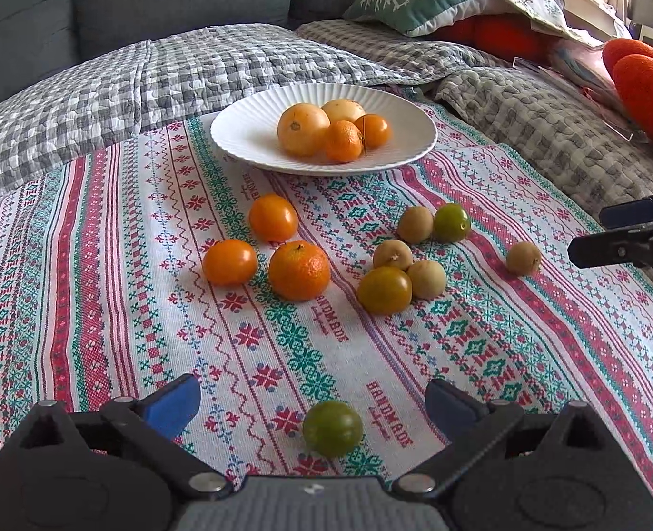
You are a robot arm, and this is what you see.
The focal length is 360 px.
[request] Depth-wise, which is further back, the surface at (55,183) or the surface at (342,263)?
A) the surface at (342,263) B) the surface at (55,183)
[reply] B) the surface at (55,183)
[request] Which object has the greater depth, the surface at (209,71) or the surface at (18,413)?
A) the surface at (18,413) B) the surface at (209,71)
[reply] B) the surface at (209,71)
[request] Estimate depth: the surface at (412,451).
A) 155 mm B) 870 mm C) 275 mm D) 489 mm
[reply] A) 155 mm
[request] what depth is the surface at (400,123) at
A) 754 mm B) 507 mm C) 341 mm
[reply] C) 341 mm
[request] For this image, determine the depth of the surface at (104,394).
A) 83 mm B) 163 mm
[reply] B) 163 mm
